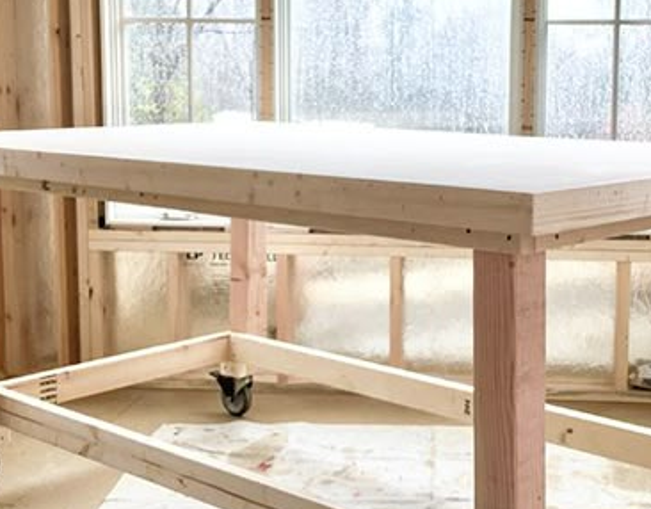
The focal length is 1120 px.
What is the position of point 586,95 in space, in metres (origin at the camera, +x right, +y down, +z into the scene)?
(1.01, -0.62, 4.28)

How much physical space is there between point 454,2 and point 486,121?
18.9 inches

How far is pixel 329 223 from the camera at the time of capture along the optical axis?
212cm

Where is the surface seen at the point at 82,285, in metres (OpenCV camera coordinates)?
(-0.98, 0.12, 4.66)

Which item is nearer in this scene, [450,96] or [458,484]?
[458,484]

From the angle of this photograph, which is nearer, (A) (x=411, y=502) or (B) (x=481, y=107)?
(A) (x=411, y=502)

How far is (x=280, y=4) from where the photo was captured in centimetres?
441

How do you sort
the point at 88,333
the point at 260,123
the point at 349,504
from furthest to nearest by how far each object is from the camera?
the point at 88,333, the point at 260,123, the point at 349,504

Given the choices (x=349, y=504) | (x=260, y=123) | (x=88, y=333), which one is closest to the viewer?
(x=349, y=504)

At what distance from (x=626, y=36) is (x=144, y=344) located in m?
2.31

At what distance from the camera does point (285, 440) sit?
3.92 meters

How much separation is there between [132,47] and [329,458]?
6.25 feet

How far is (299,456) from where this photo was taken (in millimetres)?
3744

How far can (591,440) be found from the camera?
2883mm

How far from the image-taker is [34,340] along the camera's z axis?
4.85m

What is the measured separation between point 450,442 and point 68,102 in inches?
81.9

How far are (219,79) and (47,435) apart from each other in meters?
1.86

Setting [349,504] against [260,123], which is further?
[260,123]

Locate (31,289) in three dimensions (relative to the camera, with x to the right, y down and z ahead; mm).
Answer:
(-1233, 144, 4833)

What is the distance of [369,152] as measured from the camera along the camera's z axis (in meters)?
2.58

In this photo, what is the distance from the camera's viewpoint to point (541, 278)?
6.14ft

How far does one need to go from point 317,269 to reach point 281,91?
2.38 feet

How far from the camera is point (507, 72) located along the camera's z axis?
4.33 meters
